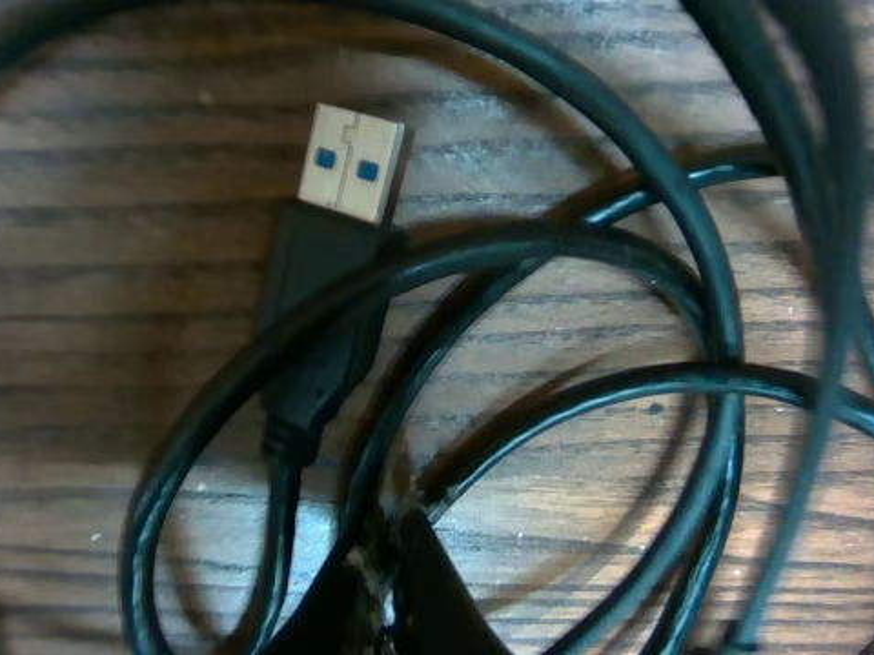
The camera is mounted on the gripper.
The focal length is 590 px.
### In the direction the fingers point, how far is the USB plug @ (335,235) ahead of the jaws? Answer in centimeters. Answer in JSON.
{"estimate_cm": 0.5}

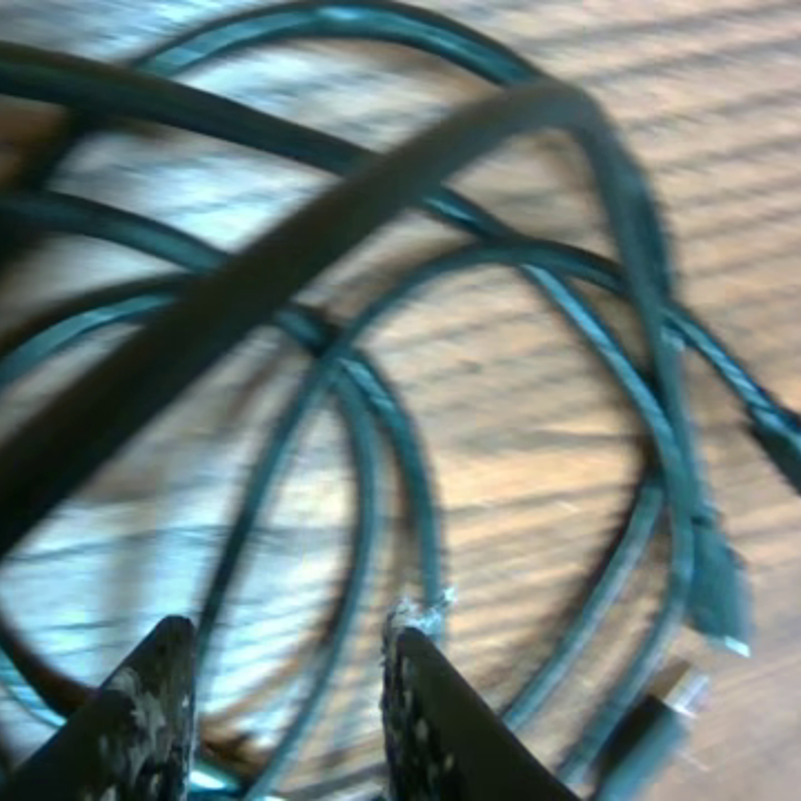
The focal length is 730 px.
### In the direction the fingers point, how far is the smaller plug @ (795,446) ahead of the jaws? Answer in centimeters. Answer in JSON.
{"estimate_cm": 6.8}

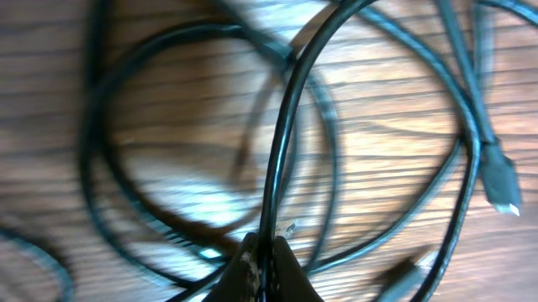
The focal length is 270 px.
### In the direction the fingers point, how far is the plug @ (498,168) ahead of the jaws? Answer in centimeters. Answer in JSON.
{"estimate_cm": 4.1}

